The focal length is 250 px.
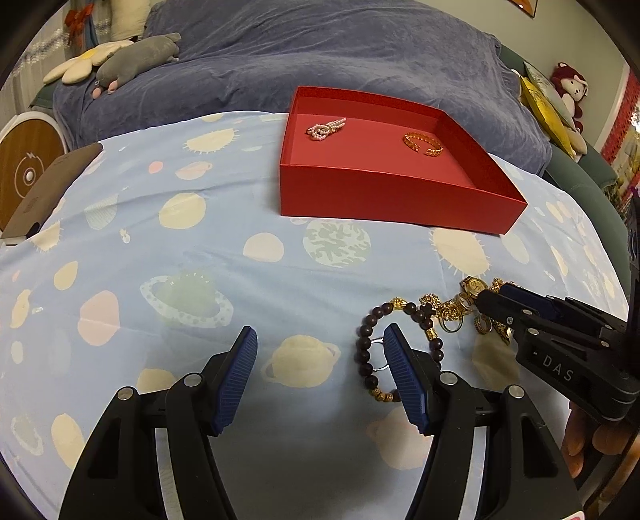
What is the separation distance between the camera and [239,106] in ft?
2.049

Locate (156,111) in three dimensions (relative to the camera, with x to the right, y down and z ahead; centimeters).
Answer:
(-55.9, -53.3, 57.2)

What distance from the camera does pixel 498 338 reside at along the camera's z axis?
0.509 feet

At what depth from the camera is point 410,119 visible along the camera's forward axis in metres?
0.332

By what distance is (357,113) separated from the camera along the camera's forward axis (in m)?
0.329

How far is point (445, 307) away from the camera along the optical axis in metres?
0.167

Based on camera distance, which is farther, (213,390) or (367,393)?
(367,393)

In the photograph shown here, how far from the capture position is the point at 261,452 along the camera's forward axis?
102mm

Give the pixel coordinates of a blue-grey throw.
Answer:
(320,52)

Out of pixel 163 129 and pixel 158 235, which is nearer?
pixel 158 235

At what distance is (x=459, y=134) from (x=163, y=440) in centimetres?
45.4

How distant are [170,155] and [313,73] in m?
0.605

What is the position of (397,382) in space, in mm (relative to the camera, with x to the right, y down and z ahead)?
(32, 48, 94)

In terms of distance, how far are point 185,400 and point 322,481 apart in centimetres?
9.0

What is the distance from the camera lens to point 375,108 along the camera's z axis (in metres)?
0.322

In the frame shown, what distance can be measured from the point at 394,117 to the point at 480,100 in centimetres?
82.2

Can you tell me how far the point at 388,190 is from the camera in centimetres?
17.9

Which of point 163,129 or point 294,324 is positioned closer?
point 294,324
